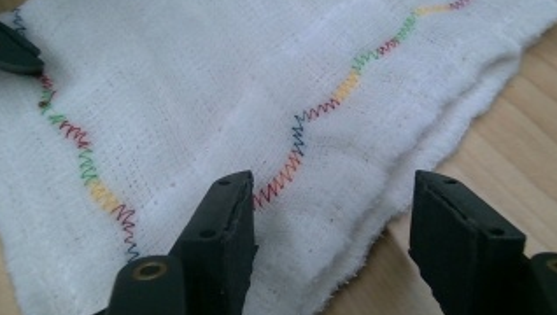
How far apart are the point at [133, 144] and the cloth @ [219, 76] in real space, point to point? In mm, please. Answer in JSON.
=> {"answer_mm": 37}
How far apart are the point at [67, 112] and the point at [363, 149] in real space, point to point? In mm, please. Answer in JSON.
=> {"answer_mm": 98}
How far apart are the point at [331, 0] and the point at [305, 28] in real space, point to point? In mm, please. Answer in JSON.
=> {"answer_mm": 18}
